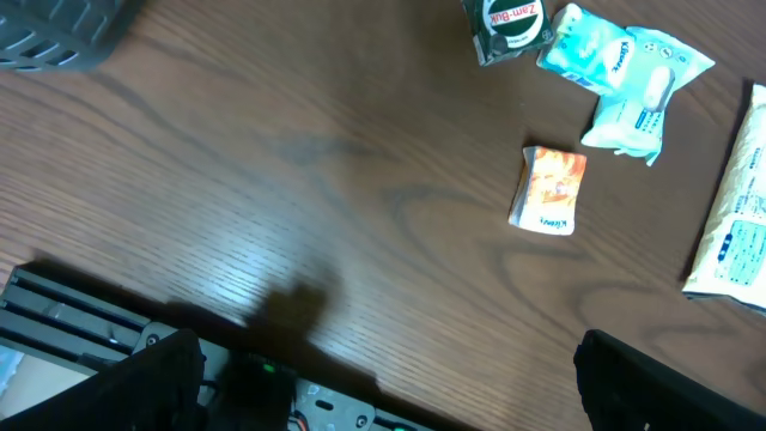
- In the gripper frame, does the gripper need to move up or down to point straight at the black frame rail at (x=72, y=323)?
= down
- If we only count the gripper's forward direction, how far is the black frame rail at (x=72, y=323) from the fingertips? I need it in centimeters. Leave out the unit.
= 16.1
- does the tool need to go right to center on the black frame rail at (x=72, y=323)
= No
